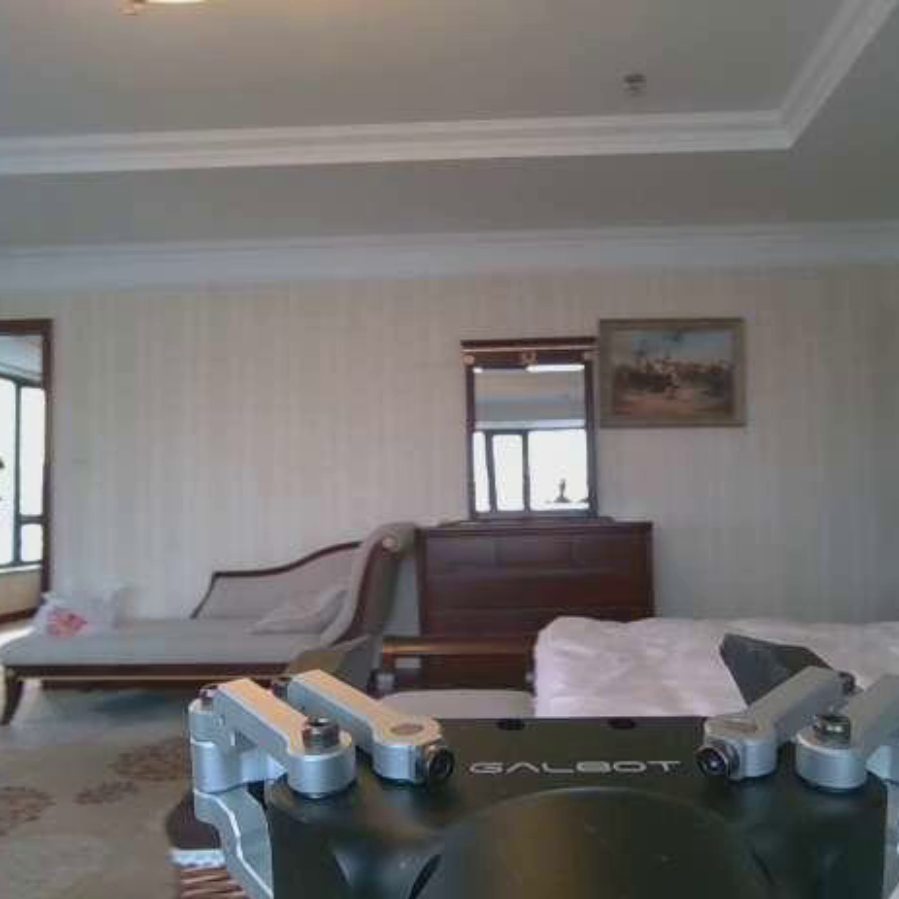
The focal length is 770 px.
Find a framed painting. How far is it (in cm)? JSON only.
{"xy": [672, 373], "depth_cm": 411.2}
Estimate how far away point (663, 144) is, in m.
3.170
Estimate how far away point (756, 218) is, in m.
3.970
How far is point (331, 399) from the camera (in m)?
4.092
